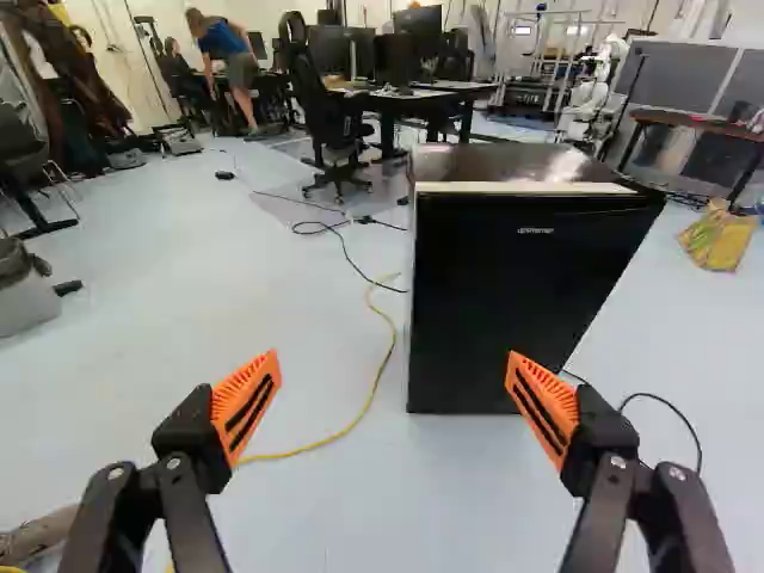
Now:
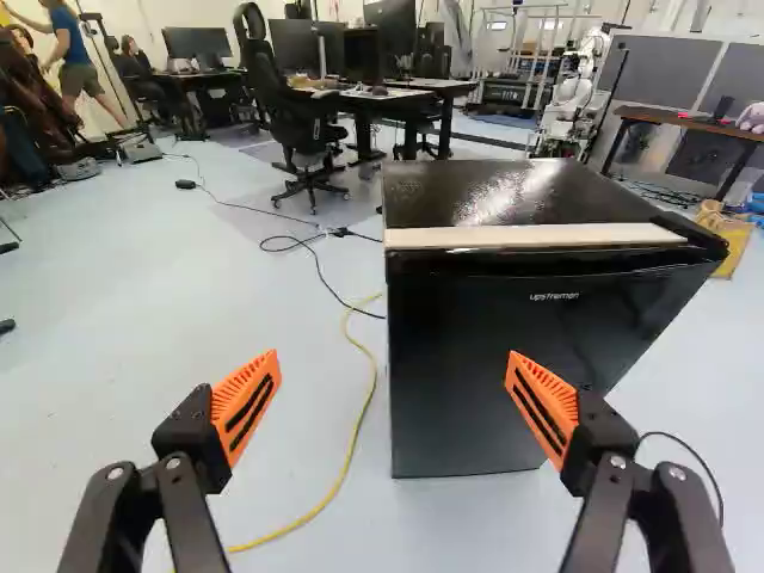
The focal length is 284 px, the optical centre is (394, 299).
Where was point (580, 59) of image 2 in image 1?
[597, 63]
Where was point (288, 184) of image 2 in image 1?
[317, 177]
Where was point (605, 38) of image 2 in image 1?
[622, 44]
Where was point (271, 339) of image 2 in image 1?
[304, 305]
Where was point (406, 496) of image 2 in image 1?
[419, 428]
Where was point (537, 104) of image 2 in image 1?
[558, 107]
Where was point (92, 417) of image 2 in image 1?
[155, 357]
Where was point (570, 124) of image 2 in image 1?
[586, 125]
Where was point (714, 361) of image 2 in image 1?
[708, 342]
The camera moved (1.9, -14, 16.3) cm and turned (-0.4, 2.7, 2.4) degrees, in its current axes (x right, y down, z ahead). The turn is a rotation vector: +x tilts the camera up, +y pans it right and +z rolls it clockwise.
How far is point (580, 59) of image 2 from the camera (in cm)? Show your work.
Same point in image 1: (597, 63)
Lens distortion: too large to triangulate
Depth by eye ≈ 195.9 cm
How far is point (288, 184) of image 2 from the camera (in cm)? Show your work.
Same point in image 1: (317, 177)
Lens distortion: small
Without the rotation = (317, 177) rotated by (0.4, -2.7, -2.4) degrees = (297, 177)
Disparity in x = 297 − 288 = 9 px, too small to triangulate
Depth by eye ≈ 252.8 cm
